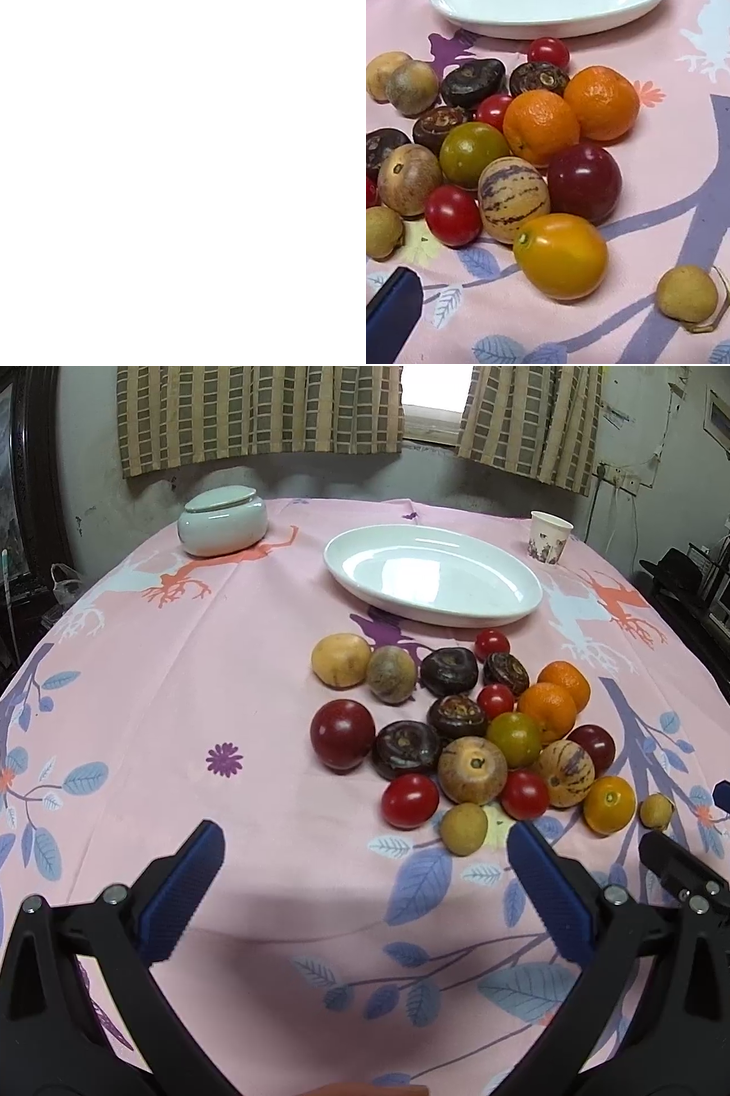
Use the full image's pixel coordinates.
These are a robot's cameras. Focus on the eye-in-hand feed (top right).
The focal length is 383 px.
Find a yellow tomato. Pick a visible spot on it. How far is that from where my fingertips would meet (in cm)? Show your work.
Where the fingertips would meet: at (586, 265), depth ≈ 12.9 cm
Yellow tomato: at (562, 255), depth ≈ 15.5 cm
Forward = object depth - fingertip depth = 15.5 - 12.9 = 2.6 cm
Right of the fingertips ≈ -1.0 cm
Down from the fingertips ≈ 0.3 cm
Distance = √(forward² + right² + down²) = √(2.6² + (-1.0)² + 0.3²) = 2.8 cm
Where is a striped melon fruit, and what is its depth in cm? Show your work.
Position in the image: (514, 197)
Opposite edges: (482, 219), (538, 171)
Size in pixels = √((538 - 482)² + (219 - 171)²) = 74 px
True size ≈ 3.6 cm
Depth = focal length · true size / size in pixels = 383 · 3.6 / 74 = 18.6 cm
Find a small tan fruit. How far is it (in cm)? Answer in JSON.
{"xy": [686, 292], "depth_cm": 15.3}
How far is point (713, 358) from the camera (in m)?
0.149
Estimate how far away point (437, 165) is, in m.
0.203
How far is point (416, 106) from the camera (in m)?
0.258
